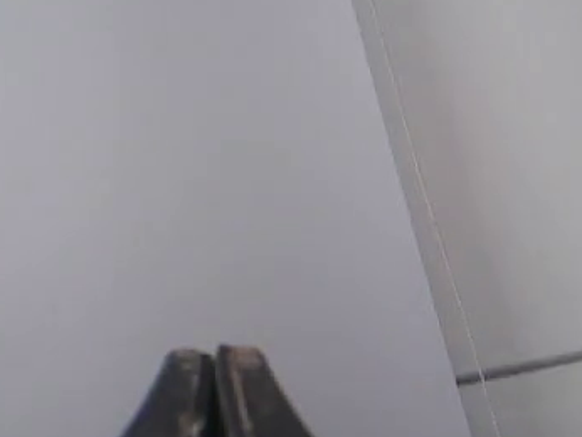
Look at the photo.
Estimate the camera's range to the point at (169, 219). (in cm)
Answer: 57.5 cm
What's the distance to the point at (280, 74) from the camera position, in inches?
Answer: 25.7 in
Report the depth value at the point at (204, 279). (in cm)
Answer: 57.1 cm
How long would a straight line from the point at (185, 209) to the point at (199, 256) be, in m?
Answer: 0.035 m
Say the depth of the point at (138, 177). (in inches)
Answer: 22.7 in
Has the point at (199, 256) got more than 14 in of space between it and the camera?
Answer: yes
